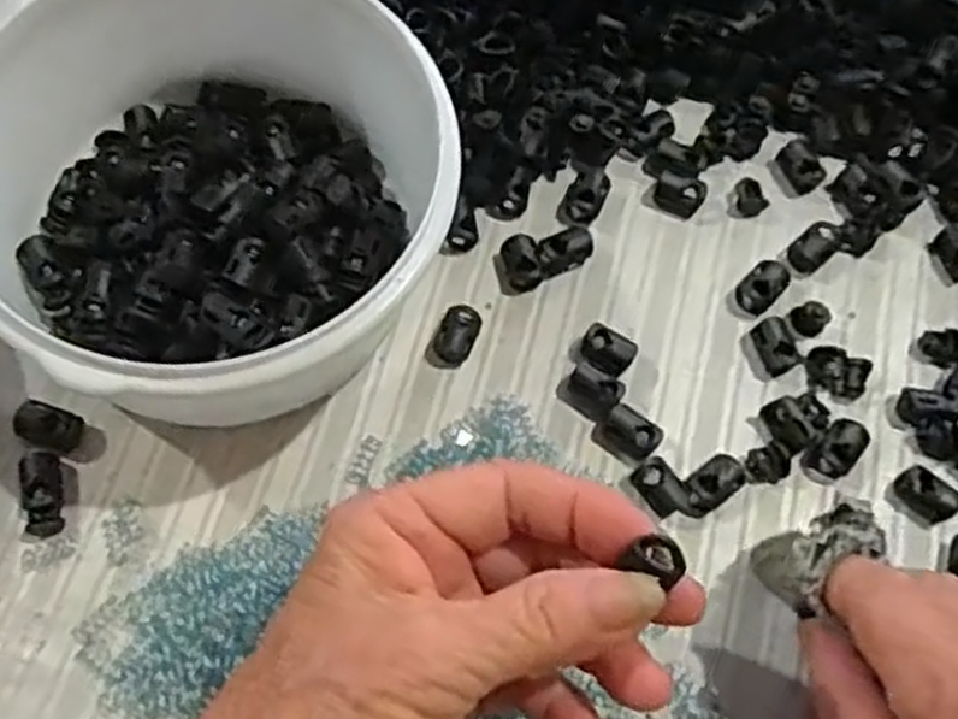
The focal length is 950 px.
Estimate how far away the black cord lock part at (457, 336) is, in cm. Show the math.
Edge pixels: (470, 306), (438, 367)
True size ≈ 2.5 cm
Size in pixels = sqrt((470 - 438)^2 + (367 - 306)^2) = 69 px
Distance from the camera = focal length * true size / size in pixels = 950 * 2.5 / 69 = 34.4 cm
